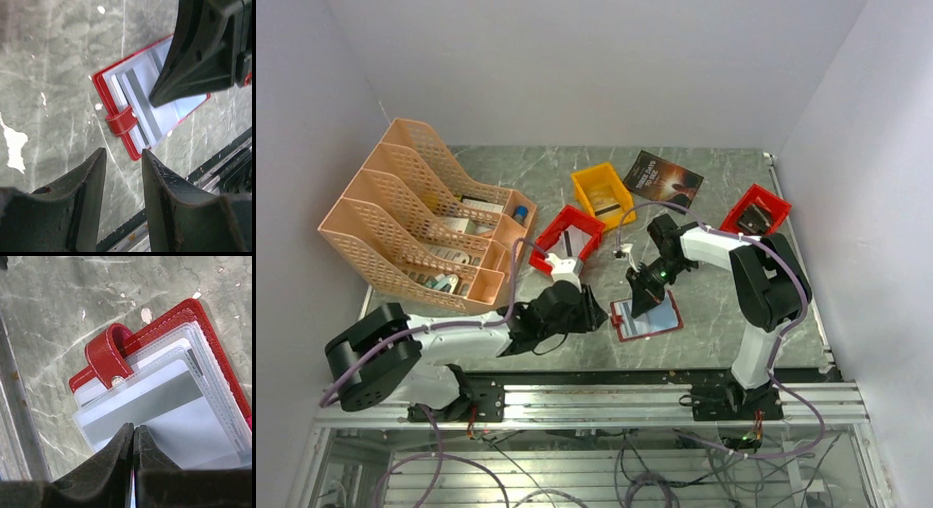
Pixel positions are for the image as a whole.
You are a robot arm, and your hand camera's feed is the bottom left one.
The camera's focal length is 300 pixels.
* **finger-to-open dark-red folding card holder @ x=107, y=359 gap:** 4 centimetres
